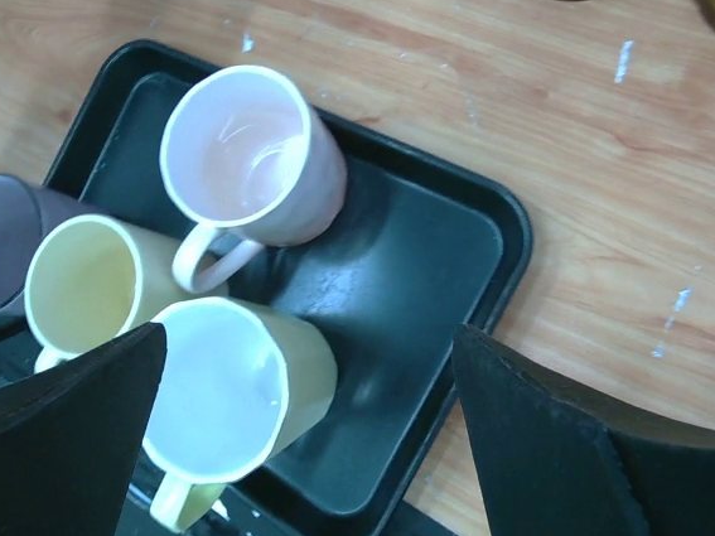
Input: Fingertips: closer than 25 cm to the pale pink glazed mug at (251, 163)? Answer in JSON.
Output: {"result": true}
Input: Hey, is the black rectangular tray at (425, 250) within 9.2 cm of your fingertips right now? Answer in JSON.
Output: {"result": false}
